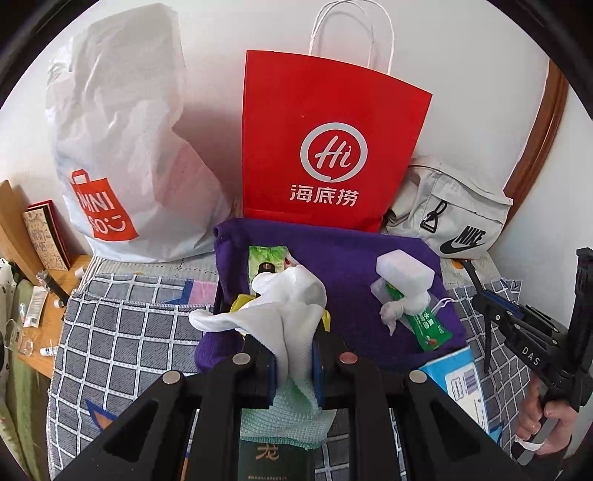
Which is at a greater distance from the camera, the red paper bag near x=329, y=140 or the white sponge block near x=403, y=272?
the white sponge block
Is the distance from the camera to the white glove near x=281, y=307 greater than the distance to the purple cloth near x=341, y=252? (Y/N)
N
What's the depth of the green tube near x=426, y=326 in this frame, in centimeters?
~27.5cm
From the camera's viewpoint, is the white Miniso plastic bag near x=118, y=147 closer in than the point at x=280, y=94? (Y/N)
Y
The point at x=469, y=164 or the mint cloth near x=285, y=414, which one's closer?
the mint cloth near x=285, y=414
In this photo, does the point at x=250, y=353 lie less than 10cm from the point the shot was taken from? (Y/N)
Y
